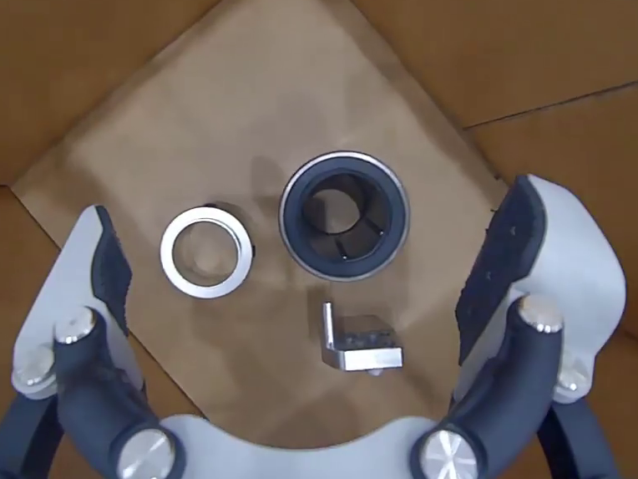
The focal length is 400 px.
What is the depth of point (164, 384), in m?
0.219
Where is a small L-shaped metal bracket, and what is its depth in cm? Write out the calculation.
Position in the image: (358, 340)
Edges: (322, 337), (396, 337)
Size in pixels = 396 - 322 = 74 px
Real size: about 3.9 cm
Distance from the camera = focal length * real size / size in pixels = 400 * 3.9 / 74 = 21.1 cm
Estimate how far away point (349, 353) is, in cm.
19.8
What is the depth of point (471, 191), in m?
0.219
